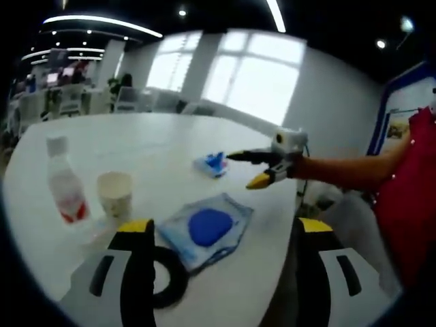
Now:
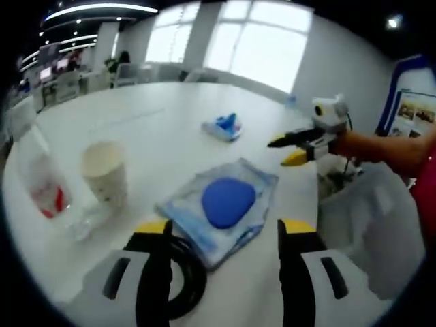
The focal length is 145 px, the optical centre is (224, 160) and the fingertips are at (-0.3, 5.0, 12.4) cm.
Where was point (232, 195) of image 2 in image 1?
[213, 222]
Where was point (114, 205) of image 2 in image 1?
[120, 221]
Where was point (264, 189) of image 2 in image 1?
[240, 219]
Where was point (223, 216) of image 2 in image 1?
[204, 237]
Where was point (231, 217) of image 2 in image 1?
[210, 238]
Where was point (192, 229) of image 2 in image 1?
[179, 245]
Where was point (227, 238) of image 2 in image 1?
[206, 253]
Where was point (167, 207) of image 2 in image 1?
[162, 227]
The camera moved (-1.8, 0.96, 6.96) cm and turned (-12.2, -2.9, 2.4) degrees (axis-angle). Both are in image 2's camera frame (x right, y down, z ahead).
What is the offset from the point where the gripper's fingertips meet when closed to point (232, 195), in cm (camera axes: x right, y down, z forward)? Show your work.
In image 1: (213, 222)
Lens distortion: small
Without the rotation = (213, 222) rotated by (12.2, 2.9, -2.4) degrees = (223, 188)
Shift in x = 223 - 232 = -9 px, too small to triangulate
Depth by eye ≈ 23.2 cm
Right of the camera ≈ 1.4 cm
Down from the camera ≈ 5.8 cm
Offset = (right, down, depth) - fingertips = (1.4, 5.8, 23.2) - (-0.3, 5.0, 12.4) = (1.7, 0.8, 10.8) cm
Would the fingertips close on that exact spot? no
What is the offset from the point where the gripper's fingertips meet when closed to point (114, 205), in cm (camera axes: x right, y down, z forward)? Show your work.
In image 1: (120, 221)
Lens distortion: too large to triangulate
Depth by eye ≈ 14.4 cm
Right of the camera ≈ -14.6 cm
Down from the camera ≈ 6.0 cm
Offset = (right, down, depth) - fingertips = (-14.6, 6.0, 14.4) - (-0.3, 5.0, 12.4) = (-14.3, 1.0, 2.0) cm
Would the fingertips close on that exact spot? no
